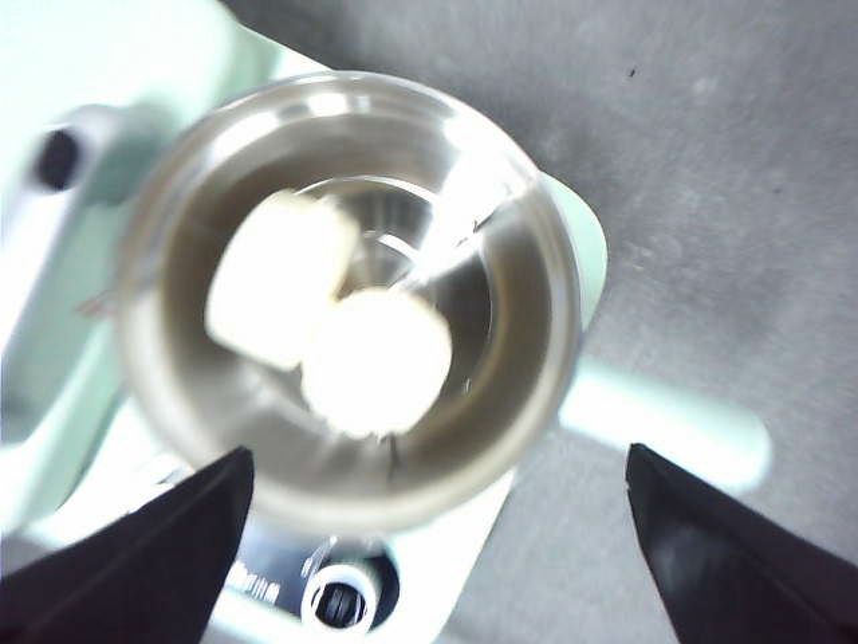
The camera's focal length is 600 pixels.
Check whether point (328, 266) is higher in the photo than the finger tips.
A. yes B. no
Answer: A. yes
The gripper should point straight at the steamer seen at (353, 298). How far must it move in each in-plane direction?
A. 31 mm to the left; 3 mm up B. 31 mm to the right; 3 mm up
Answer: A. 31 mm to the left; 3 mm up
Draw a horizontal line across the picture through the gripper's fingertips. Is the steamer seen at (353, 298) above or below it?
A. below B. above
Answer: B. above
